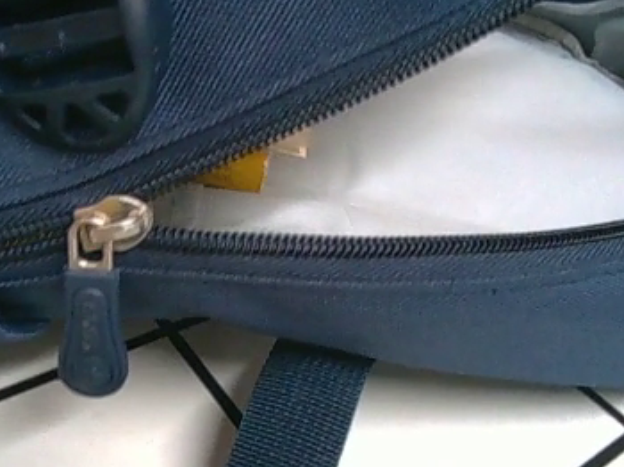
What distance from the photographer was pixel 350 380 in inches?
7.07

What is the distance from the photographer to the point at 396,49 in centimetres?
13.8

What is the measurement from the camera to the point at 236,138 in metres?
0.138

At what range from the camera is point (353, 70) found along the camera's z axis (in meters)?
0.137

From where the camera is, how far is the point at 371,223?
208mm

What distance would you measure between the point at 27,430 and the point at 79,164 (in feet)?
0.261

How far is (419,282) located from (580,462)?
84 mm

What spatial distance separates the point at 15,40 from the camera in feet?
0.411

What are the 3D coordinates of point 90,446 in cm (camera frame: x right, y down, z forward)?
(-5.7, 5.4, 17.4)

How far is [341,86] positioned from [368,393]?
0.331 feet

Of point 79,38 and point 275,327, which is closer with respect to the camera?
point 79,38

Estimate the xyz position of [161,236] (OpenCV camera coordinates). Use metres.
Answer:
(-0.032, 0.001, 0.148)

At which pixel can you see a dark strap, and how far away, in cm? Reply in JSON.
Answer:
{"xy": [289, 457], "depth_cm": 16.4}

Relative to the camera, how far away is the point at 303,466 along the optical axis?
163 mm

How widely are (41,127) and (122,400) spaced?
0.281 ft

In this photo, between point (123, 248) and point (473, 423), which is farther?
point (473, 423)

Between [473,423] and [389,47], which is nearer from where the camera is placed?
[389,47]

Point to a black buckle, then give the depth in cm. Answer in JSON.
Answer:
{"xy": [57, 11], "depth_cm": 12.7}

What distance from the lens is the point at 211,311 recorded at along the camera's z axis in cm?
16.2
